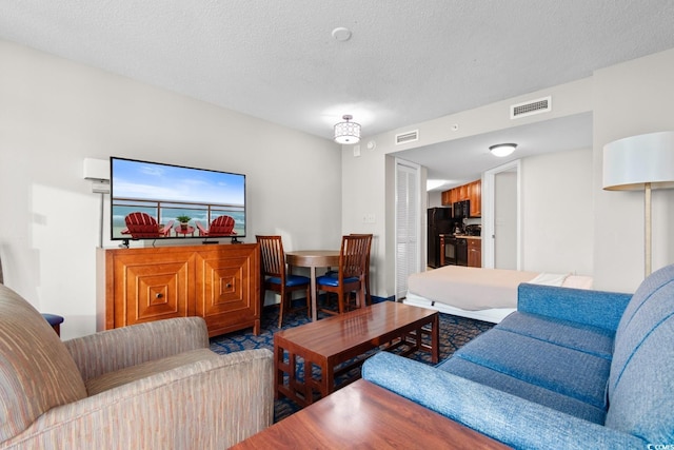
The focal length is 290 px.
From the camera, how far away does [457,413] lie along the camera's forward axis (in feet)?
2.35

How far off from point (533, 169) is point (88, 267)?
17.9 ft

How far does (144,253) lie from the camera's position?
7.36ft

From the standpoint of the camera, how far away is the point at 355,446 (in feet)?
2.06

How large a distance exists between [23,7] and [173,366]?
237 centimetres

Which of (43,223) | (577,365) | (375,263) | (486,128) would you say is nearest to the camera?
(577,365)

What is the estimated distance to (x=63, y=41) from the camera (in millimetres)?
2137

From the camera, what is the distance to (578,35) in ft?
6.68

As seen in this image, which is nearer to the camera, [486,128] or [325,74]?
[325,74]

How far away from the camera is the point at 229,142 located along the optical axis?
3338 mm

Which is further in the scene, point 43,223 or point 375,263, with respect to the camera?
point 375,263

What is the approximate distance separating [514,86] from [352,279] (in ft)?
8.24

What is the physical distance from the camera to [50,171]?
7.52 ft

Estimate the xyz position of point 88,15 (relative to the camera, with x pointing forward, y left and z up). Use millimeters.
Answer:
(1863, 1571, 1328)

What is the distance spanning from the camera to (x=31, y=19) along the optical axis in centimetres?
191

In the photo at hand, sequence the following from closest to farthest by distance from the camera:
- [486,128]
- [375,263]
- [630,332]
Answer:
[630,332]
[486,128]
[375,263]

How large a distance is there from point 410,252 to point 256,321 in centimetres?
264

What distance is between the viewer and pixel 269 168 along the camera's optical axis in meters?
3.71

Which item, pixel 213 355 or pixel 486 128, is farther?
pixel 486 128

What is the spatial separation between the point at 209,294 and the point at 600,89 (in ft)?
12.3

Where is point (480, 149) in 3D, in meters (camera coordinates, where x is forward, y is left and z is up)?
(3.86, -1.89, 1.00)

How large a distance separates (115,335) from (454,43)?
2694 millimetres

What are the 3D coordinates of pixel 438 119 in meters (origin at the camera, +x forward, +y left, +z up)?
(3.52, -1.22, 1.26)
